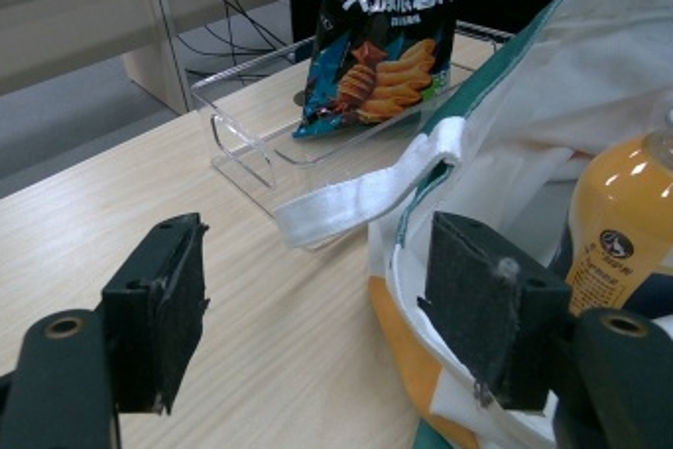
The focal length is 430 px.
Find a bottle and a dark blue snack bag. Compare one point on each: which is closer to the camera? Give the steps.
Bottle: at (626, 260), depth ≈ 15.0 cm
Dark blue snack bag: at (380, 65), depth ≈ 35.5 cm
Depths: 15.0 < 35.5
Closer: bottle
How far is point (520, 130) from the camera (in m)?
0.305
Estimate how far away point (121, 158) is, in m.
0.426
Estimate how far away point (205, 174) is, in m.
0.394
